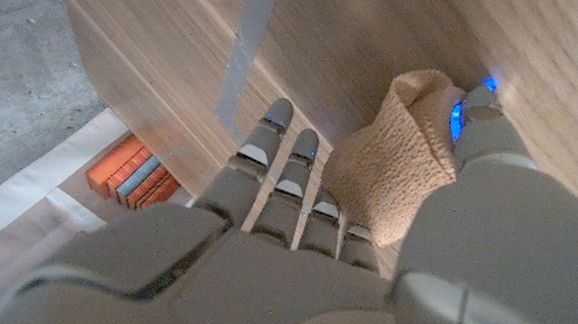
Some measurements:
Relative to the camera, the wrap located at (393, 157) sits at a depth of 4.7in.
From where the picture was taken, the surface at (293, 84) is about 8.2in away.
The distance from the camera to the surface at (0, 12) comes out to 14.3in.
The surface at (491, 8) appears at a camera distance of 4.2in.
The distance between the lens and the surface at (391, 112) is 4.7in.
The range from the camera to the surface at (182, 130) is 15.0in.
